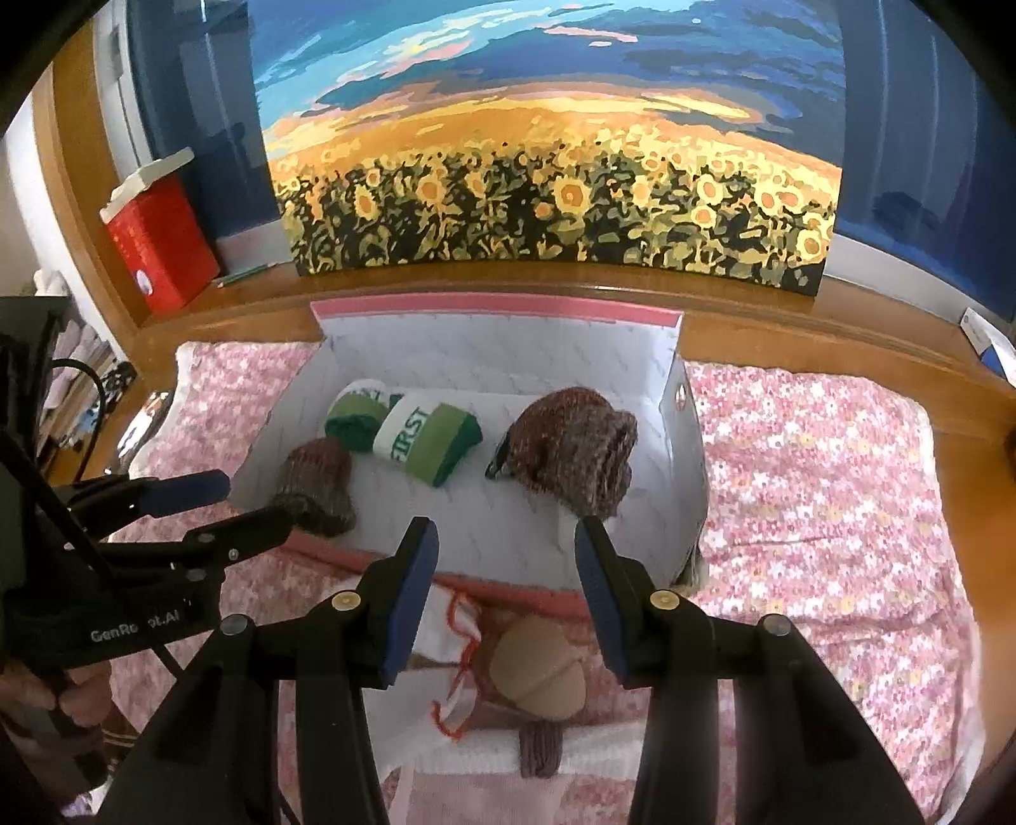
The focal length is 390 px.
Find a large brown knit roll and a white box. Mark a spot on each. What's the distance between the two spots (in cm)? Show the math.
Large brown knit roll: at (575, 442), depth ~ 16.6 cm
White box: at (689, 445), depth ~ 21.0 cm
Difference across the image ~ 7.7 cm
Depth difference = 21.0 - 16.6 = 4.4 cm
Total distance = sqrt(difference across the image**2 + depth difference**2) = sqrt(7.7**2 + 4.4**2) = 8.9 cm
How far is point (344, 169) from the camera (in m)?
0.257
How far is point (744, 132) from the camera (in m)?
0.177
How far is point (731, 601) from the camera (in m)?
0.187
